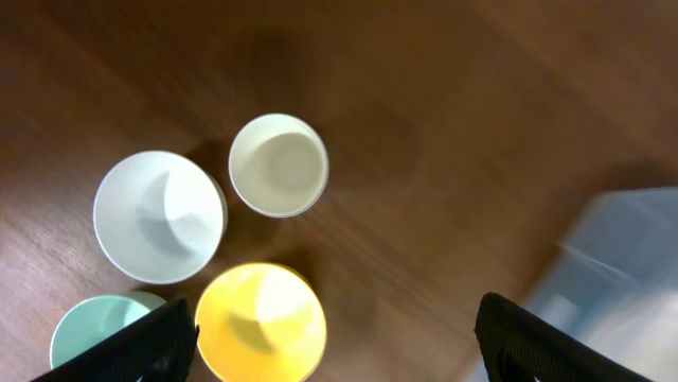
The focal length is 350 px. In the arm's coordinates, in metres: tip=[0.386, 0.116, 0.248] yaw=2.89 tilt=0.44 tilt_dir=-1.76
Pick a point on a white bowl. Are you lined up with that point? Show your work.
White bowl: pixel (161, 218)
Spot straight below the gripper: (345, 222)
Error right in the picture ≈ -0.191 m
Error up in the picture ≈ 0.001 m
Picture right, in the arm's axes = (cos(yaw), sin(yaw)) = (cos(2.89), sin(2.89)) = (-0.969, 0.249)
Picture up, in the arm's axes = (-sin(yaw), cos(yaw)) = (-0.249, -0.969)
Move = error right × picture right + error up × picture up = -0.191 × (-0.969, 0.249) + 0.001 × (-0.249, -0.969) = (0.185, -0.049) m
Target = tip + move = (0.386, 0.116) + (0.185, -0.049) = (0.571, 0.067) m
Length of the move = √(0.185² + (-0.049)²) = 0.191 m
Lined up (within 0.02 m)? 0.191 ≥ 0.02, so no
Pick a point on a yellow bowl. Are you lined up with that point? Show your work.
Yellow bowl: pixel (260, 317)
Spot straight below the gripper: (345, 222)
Error right in the picture ≈ -0.087 m
Error up in the picture ≈ -0.101 m
Picture right, in the arm's axes = (cos(yaw), sin(yaw)) = (cos(2.89), sin(2.89)) = (-0.969, 0.249)
Picture up, in the arm's axes = (-sin(yaw), cos(yaw)) = (-0.249, -0.969)
Move = error right × picture right + error up × picture up = -0.087 × (-0.969, 0.249) + (-0.101) × (-0.249, -0.969) = (0.109, 0.076) m
Target = tip + move = (0.386, 0.116) + (0.109, 0.076) = (0.495, 0.192) m
Length of the move = √(0.109² + 0.076²) = 0.133 m
Lined up (within 0.02 m)? 0.133 ≥ 0.02, so no
